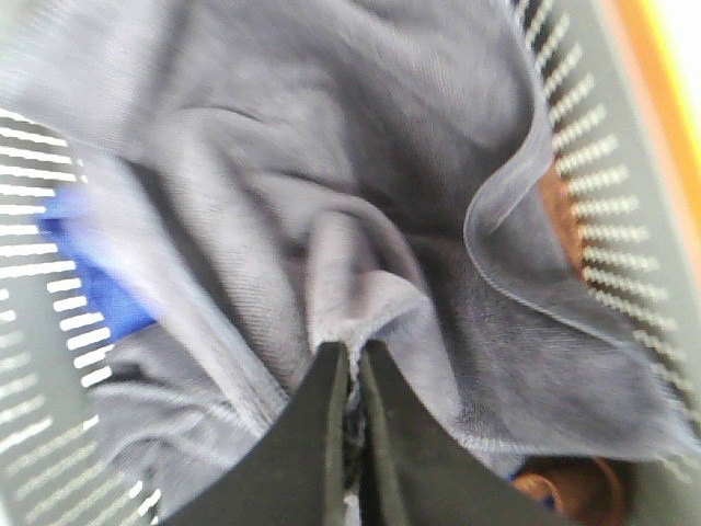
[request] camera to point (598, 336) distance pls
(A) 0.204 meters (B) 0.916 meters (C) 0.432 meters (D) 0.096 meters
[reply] A
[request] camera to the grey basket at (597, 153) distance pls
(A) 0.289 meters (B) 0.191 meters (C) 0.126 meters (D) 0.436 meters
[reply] B
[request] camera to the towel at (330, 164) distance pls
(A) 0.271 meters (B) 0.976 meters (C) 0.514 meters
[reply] A
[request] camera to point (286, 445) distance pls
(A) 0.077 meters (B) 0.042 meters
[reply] A
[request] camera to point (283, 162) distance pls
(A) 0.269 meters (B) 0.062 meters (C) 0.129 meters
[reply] A
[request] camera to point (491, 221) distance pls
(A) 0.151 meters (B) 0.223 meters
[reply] B
